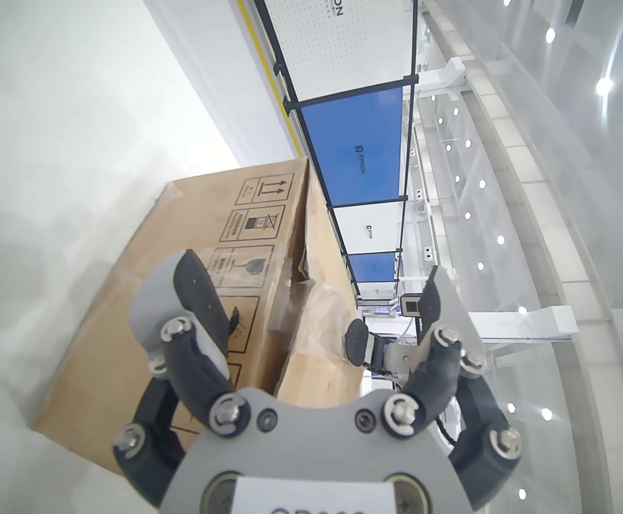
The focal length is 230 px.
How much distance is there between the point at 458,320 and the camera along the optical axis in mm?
87

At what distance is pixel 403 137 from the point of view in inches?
91.88

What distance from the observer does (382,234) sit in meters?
3.65

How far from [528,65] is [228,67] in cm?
661.0

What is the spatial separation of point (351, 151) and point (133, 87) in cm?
253.0

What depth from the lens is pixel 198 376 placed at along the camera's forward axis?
71 mm

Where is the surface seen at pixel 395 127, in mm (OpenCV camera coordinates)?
(778, -1262, 2223)

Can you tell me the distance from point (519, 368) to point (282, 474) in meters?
7.72

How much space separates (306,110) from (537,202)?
573.1cm

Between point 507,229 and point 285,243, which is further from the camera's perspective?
point 507,229

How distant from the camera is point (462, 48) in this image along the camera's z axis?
5.75 meters

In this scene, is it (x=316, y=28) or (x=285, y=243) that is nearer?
(x=285, y=243)

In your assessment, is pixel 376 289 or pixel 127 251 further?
pixel 376 289

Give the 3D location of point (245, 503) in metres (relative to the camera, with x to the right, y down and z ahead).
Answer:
(-0.014, 0.049, 0.043)

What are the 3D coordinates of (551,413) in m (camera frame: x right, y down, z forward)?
(4.929, 3.253, 4.304)

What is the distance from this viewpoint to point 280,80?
6.459 ft

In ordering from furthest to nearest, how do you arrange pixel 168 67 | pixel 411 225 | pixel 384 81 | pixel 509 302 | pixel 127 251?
pixel 411 225
pixel 509 302
pixel 384 81
pixel 168 67
pixel 127 251

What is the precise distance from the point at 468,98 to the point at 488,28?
165.0 cm

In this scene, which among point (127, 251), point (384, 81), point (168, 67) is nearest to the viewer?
point (127, 251)

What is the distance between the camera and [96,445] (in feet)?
0.42

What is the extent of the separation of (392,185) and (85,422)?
10.127 feet

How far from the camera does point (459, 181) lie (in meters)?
6.91

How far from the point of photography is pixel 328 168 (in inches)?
105.83
